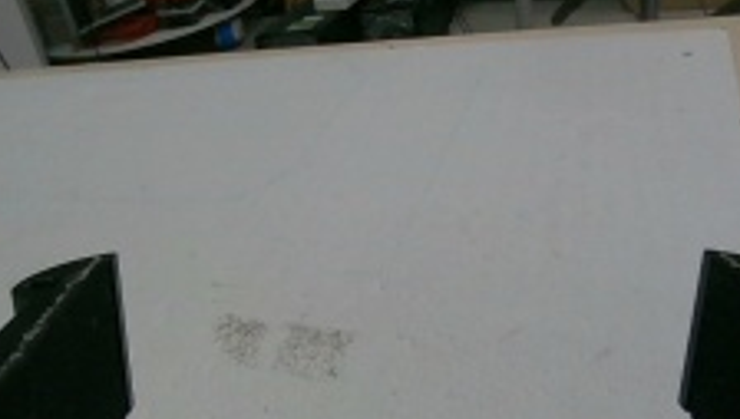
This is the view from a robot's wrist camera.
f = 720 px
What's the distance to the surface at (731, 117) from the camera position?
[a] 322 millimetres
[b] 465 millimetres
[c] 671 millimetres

a

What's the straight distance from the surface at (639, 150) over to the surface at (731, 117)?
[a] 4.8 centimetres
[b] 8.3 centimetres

a

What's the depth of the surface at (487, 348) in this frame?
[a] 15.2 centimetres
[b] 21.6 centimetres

b

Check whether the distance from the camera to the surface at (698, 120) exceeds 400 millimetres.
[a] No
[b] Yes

a

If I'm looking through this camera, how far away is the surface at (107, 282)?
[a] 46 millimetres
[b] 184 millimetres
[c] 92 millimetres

c

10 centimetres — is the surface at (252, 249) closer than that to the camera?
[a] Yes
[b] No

b

